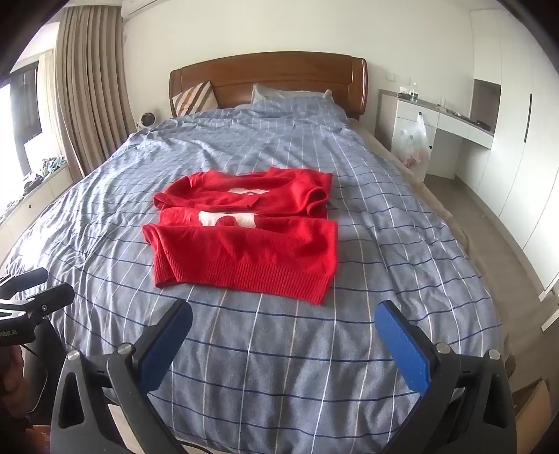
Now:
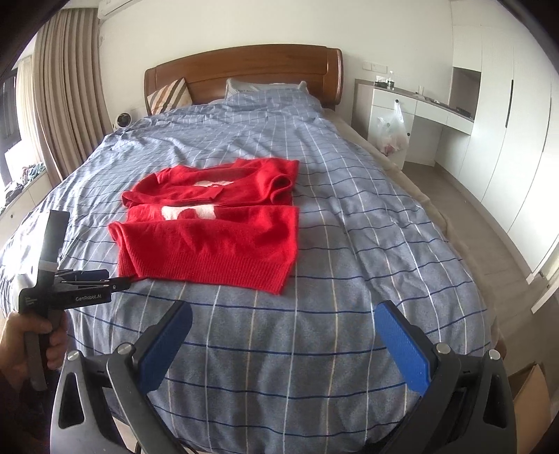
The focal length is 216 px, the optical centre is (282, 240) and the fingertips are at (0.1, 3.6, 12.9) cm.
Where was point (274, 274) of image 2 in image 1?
[315, 285]
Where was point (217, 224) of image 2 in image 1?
[258, 234]
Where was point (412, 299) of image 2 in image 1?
[437, 313]
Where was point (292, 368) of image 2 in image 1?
[329, 373]
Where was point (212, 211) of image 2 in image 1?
[252, 220]
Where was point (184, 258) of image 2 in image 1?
[225, 265]
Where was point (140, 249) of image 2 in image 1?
[178, 254]
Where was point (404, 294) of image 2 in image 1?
[430, 308]
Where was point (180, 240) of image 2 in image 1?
[219, 247]
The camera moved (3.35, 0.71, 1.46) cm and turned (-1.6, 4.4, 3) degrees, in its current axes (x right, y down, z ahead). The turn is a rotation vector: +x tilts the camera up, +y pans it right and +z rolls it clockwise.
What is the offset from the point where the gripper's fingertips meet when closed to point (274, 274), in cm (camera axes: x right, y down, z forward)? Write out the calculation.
Same point in image 1: (315, 285)
Lens distortion: small
Without the rotation = (315, 285) rotated by (1.6, -4.4, -3) degrees = (300, 277)
Shift in x = 300 - 274 = 26 px
Pixels from centre = 300 - 282 = 18 px
Depth = (focal length * move right - pixels from centre * move ahead) / shift = (216 * 3.35 - 18 * 1.46) / 26 = (723.6 - 26.28) / 26 = 697.32 / 26 = 26.8 cm
Right of the camera = (x - centre x) * depth / focal length = (274 - 282) * 26.8 / 216 = -1.0 cm
Down from the camera = (y - centre y) * depth / focal length = (274 - 240) * 26.8 / 216 = 4.2 cm
Offset = (right, down, depth) - fingertips = (-1.0, 4.2, 26.8) - (0.1, 3.6, 12.9) = (-1.1, 0.6, 13.9) cm
Between the fingers? no
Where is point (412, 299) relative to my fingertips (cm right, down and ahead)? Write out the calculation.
Same point in image 1: (437, 313)
Lens distortion: too large to triangulate
Estimated depth ~ 23.1 cm
Right of the camera ~ 16.6 cm
Down from the camera ~ 7.6 cm
Offset = (right, down, depth) - fingertips = (16.6, 7.6, 23.1) - (0.1, 3.6, 12.9) = (16.5, 4.0, 10.2) cm
Between the fingers? no
